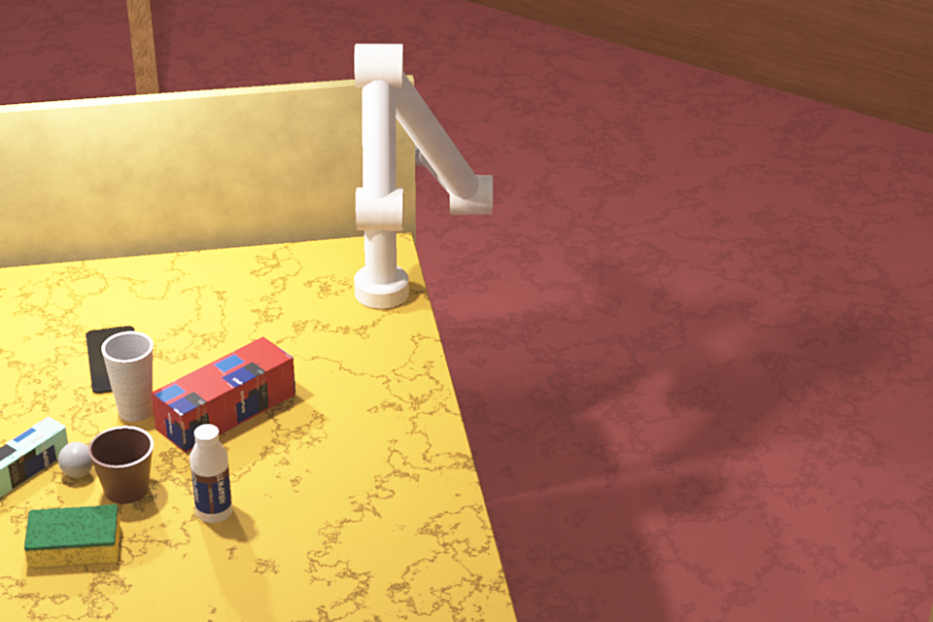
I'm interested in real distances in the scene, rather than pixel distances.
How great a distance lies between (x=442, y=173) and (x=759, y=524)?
968 millimetres

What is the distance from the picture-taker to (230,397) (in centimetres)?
252.7

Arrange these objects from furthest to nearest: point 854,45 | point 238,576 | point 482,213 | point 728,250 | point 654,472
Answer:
point 854,45 > point 728,250 > point 654,472 > point 482,213 > point 238,576

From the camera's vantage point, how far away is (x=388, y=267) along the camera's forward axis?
277.4cm

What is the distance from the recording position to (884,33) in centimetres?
447.4

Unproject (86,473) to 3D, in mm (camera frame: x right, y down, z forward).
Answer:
(-516, 221, 2457)

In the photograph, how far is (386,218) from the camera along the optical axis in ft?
8.895

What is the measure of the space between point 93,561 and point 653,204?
2.214 meters

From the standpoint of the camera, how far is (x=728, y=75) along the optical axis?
4.784m

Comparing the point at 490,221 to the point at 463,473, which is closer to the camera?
the point at 463,473

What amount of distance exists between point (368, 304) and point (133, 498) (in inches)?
21.32

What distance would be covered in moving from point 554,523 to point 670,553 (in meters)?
0.221

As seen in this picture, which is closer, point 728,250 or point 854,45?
point 728,250

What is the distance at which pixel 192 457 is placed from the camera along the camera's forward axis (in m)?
2.351

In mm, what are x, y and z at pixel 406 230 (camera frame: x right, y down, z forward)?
(-99, -133, 3006)

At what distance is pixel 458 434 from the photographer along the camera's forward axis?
2551 millimetres

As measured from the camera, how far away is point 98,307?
2797 millimetres
